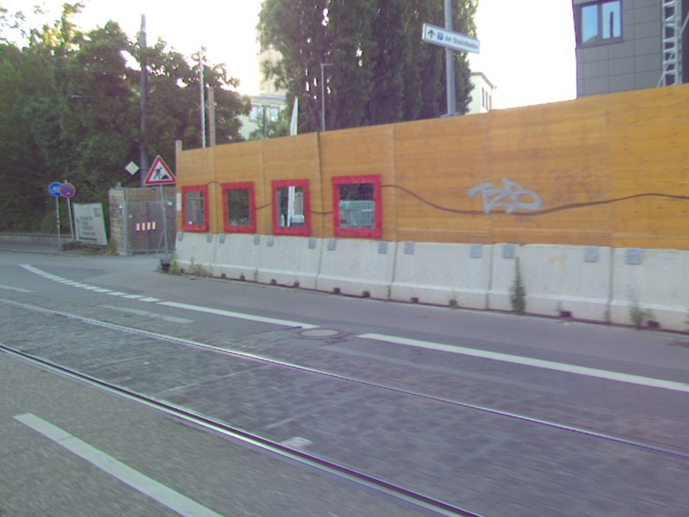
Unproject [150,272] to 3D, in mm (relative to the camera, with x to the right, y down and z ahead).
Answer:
(-5242, 338, 18859)

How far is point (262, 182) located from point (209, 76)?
53.4 feet

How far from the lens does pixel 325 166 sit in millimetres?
12526

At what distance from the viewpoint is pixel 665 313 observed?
7.73 meters

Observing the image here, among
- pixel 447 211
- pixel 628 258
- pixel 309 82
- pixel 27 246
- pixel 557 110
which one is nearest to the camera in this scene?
pixel 628 258

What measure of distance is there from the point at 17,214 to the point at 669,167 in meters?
41.9

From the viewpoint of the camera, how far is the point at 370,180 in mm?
11623

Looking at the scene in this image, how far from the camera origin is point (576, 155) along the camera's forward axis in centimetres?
861

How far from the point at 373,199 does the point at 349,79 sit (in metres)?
25.7

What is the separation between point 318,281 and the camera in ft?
41.6

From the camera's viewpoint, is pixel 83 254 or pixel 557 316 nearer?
pixel 557 316

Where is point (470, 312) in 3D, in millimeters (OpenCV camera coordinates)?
(1941, 808, 9965)

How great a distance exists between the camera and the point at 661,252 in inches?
309

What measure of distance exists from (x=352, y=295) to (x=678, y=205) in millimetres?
6006

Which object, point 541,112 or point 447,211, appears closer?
point 541,112

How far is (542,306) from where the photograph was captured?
909 centimetres

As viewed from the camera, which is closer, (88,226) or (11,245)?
(88,226)

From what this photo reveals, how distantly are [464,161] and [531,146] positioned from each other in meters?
1.25

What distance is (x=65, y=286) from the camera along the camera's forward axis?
1565 centimetres

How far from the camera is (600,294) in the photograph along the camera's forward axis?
8.47 meters

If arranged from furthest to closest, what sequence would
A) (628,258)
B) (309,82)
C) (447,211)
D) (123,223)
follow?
(309,82), (123,223), (447,211), (628,258)

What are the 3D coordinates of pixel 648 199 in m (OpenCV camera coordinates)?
(3.88, -0.71, 7.90)

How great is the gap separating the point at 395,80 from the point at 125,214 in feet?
66.7
